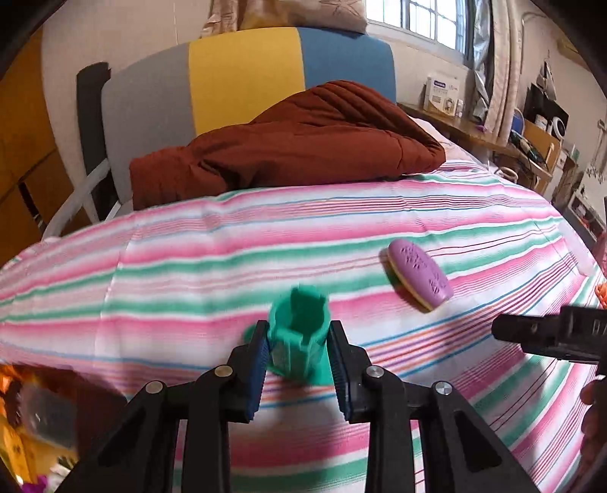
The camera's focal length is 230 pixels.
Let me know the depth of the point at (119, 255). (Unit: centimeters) 21.7
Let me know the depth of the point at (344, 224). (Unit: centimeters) 24.3
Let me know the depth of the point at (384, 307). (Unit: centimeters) 17.4
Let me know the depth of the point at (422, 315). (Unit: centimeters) 16.9
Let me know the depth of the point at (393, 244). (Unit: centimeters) 19.5
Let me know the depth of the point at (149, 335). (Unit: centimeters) 15.4
